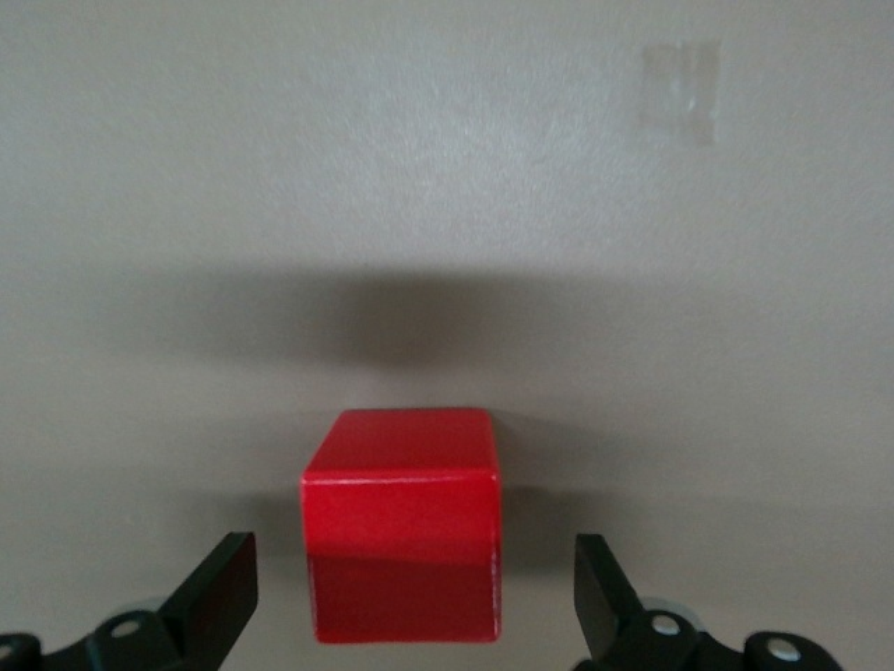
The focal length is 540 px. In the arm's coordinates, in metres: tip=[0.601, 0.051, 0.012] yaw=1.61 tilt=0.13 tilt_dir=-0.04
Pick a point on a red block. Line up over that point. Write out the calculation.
Red block: at (402, 541)
Going straight down, the gripper lands at: (417, 546)
Error right in the picture: about -0.001 m
Error up in the picture: about 0.018 m
Picture right, in the arm's axes = (cos(yaw), sin(yaw)) = (cos(1.61), sin(1.61)) = (-0.039, 0.999)
Picture up, in the arm's axes = (-sin(yaw), cos(yaw)) = (-0.999, -0.039)
Move = error right * picture right + error up * picture up = -0.001 * (-0.039, 0.999) + 0.018 * (-0.999, -0.039) = (-0.018, -0.002) m
Target = tip + move = (0.601, 0.051) + (-0.018, -0.002) = (0.583, 0.049) m
Length of the move = sqrt((-0.018)^2 + (-0.002)^2) = 0.018 m
Lined up before the move (within 0.02 m)? 0.018 < 0.02, so yes
